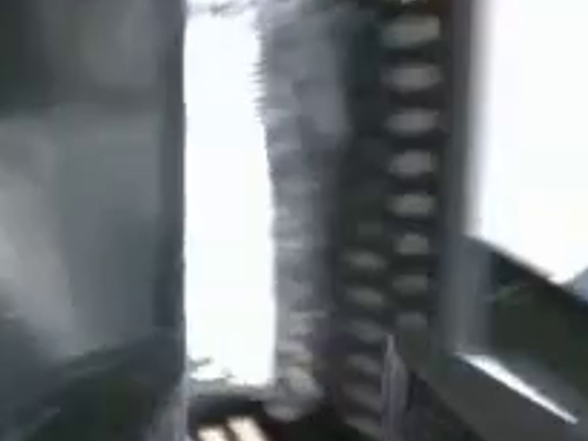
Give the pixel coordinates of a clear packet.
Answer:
(265, 207)

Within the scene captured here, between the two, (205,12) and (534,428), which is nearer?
(534,428)

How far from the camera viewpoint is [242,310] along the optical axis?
7.20 inches

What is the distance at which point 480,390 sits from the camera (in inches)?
3.55

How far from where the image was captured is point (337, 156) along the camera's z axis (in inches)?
6.53

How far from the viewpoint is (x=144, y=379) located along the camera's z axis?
90 millimetres

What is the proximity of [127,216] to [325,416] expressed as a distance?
0.056 metres

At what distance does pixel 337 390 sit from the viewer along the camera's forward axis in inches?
7.14

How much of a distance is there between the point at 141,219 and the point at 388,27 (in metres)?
0.058

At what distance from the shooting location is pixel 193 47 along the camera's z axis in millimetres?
164

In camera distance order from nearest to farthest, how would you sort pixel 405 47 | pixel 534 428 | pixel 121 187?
pixel 534 428 → pixel 405 47 → pixel 121 187

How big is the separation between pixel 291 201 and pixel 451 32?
46 millimetres

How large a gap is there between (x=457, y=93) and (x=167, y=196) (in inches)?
2.30

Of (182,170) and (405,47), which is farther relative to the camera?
(182,170)

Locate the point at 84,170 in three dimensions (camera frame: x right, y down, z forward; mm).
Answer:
(-38, -9, 164)

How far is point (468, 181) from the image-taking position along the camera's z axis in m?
0.152

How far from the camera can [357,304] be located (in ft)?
0.568

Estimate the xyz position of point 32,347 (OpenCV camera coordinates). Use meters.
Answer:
(-0.049, 0.024, 0.171)
